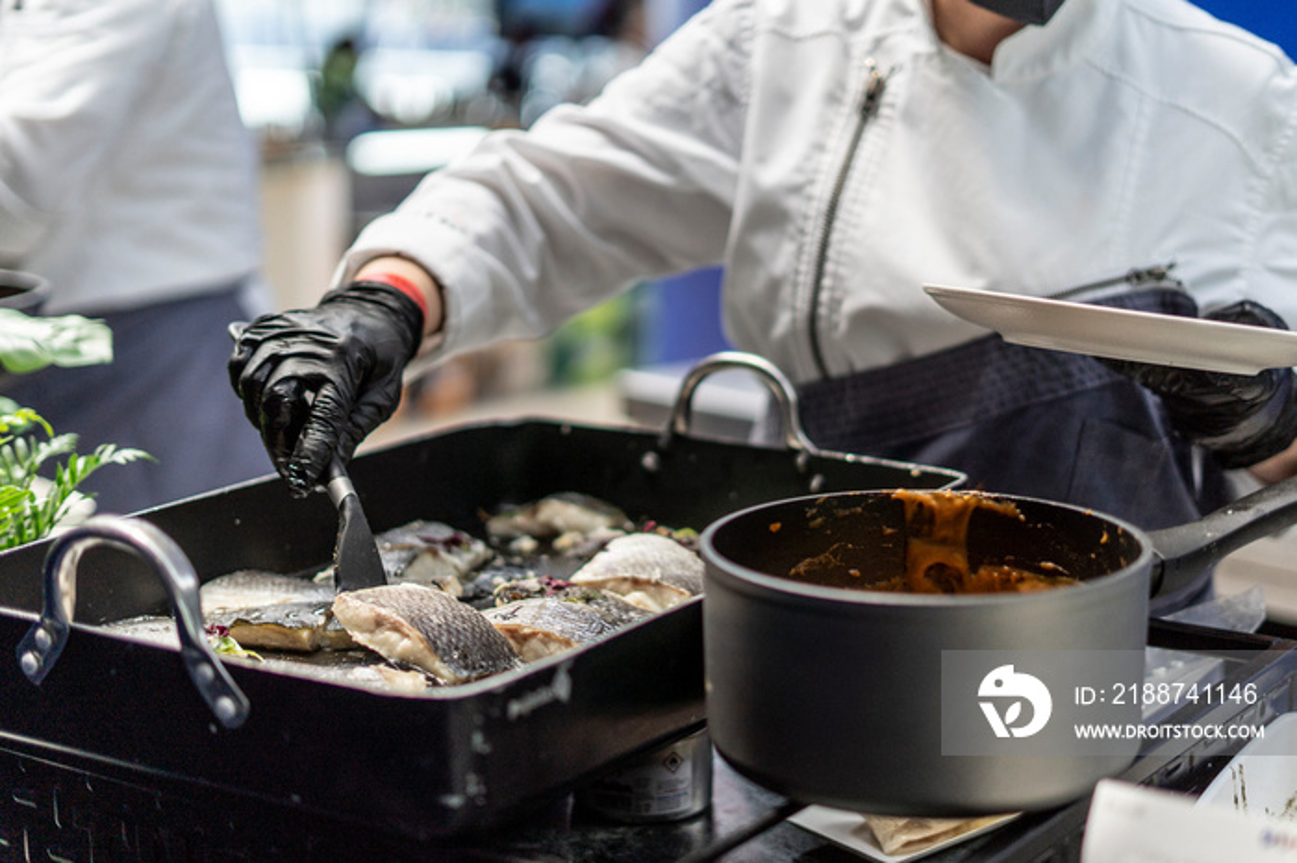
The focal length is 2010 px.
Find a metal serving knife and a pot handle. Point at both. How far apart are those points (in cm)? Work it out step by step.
Metal serving knife: at (352, 536), depth: about 124.8 cm
Pot handle: at (175, 586), depth: about 93.6 cm
Gap across the image: about 3.8 cm
Depth gap = 124.8 - 93.6 = 31.2 cm
Straight-line distance = sqrt(gap across the image^2 + depth gap^2) = sqrt(3.8^2 + 31.2^2) = 31.4 cm
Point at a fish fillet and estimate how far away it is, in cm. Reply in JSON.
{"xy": [425, 632], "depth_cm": 109.0}
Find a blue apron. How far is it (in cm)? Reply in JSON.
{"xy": [1029, 428], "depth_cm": 141.2}
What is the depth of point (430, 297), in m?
1.455
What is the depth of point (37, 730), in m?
1.044
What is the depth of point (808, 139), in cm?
147.9
